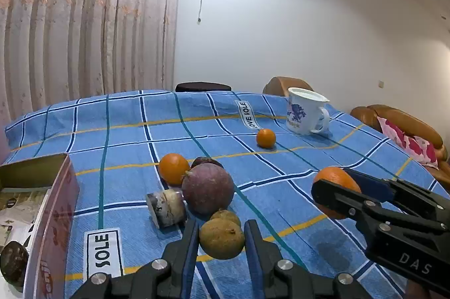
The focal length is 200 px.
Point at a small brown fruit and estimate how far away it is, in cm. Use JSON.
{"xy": [222, 238], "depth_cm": 11.0}
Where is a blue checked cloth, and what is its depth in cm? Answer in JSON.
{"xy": [138, 130], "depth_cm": 36.7}
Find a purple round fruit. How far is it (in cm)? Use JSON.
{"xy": [207, 188], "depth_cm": 17.5}
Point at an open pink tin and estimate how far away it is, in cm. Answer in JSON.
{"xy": [51, 223], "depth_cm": 11.8}
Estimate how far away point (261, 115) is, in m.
0.478
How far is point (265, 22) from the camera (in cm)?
196.4
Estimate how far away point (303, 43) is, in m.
2.011
